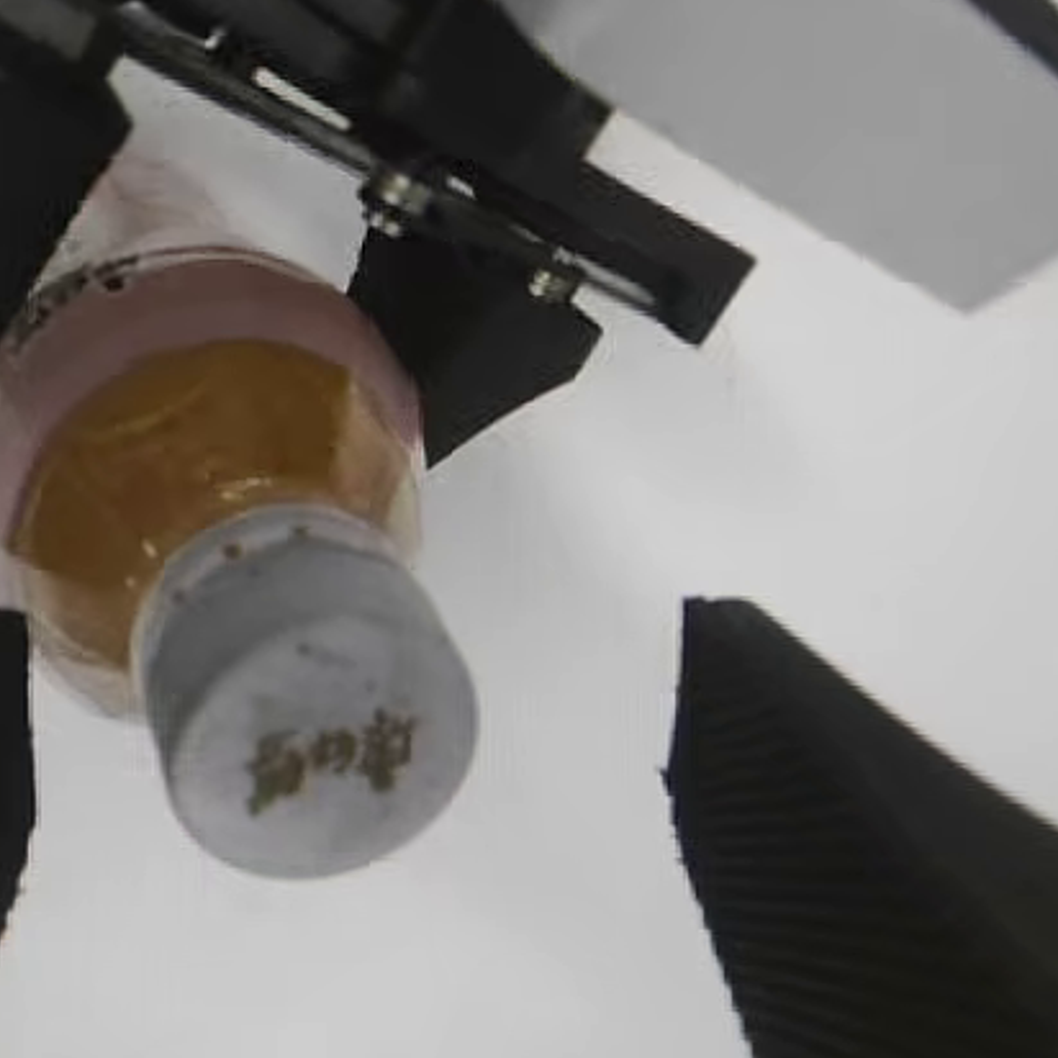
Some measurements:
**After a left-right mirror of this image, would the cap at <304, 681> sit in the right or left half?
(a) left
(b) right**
b

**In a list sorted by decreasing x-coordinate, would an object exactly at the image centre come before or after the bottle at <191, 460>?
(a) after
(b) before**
b

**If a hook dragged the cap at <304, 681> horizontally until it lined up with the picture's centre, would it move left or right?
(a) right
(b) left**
a

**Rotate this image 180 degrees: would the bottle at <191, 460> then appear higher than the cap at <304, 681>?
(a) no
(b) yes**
a

